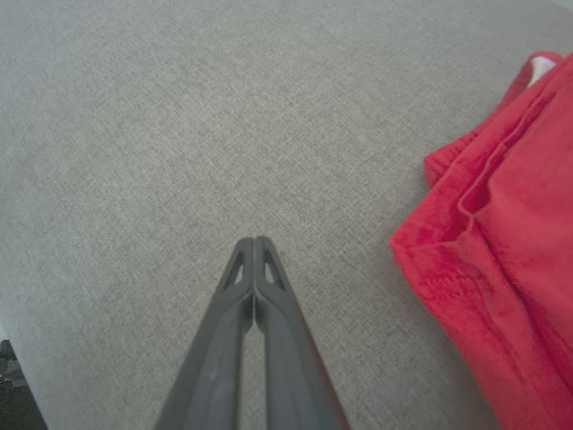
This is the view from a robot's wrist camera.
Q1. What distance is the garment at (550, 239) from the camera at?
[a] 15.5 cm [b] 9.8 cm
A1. b

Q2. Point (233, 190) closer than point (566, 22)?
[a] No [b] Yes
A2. b

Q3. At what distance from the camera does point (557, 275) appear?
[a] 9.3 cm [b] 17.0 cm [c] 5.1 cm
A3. a

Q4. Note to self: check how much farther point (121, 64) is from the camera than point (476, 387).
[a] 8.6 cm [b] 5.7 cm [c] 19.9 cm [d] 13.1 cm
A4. a

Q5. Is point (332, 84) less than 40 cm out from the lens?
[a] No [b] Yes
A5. b

